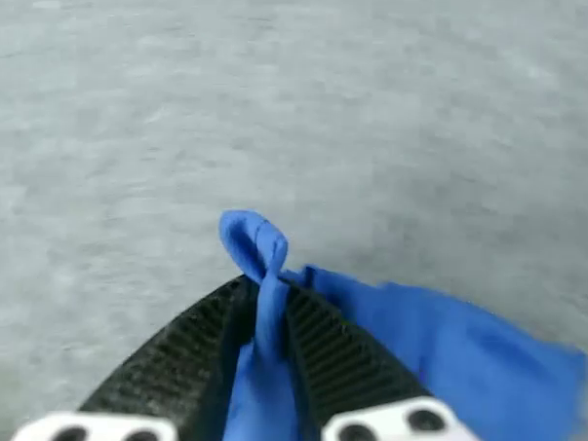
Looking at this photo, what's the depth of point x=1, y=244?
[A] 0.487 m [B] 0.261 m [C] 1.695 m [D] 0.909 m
B
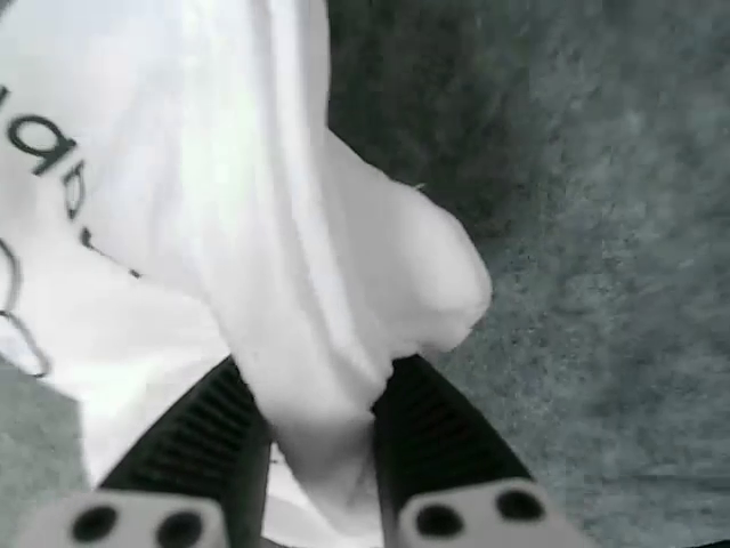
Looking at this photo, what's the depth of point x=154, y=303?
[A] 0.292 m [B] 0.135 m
B
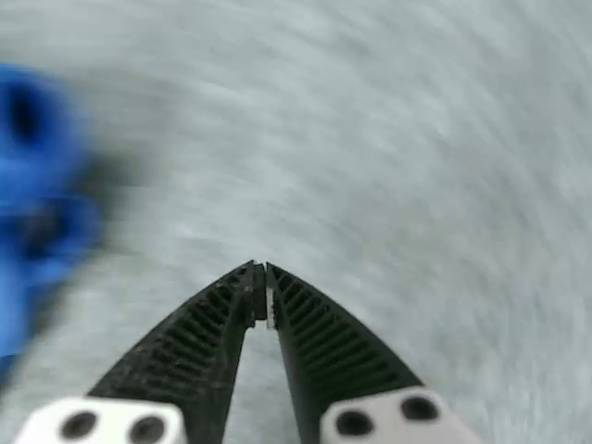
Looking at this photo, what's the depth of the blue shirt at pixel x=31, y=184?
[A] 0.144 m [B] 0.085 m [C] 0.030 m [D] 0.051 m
A
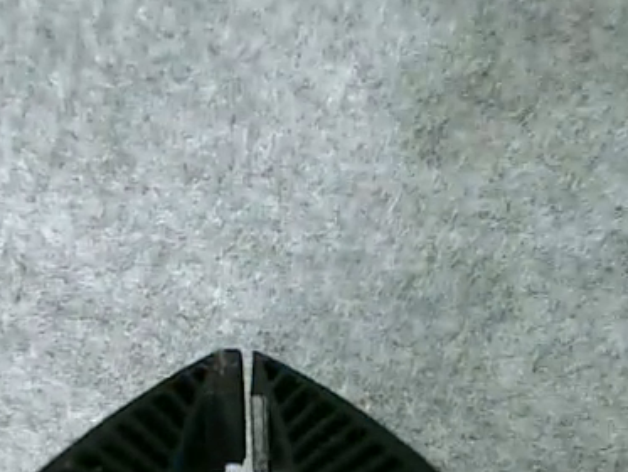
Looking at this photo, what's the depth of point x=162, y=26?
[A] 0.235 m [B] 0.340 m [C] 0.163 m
C
